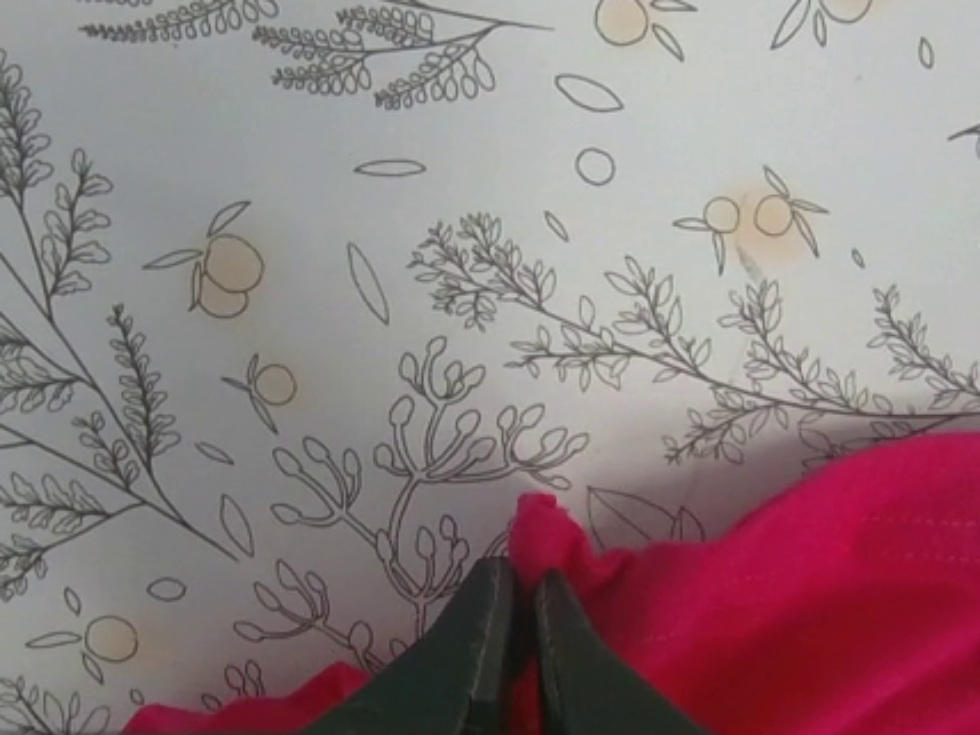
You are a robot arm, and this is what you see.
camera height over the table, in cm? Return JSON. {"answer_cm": 15.1}
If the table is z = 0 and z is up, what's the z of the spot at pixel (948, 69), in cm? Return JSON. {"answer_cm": 0.0}
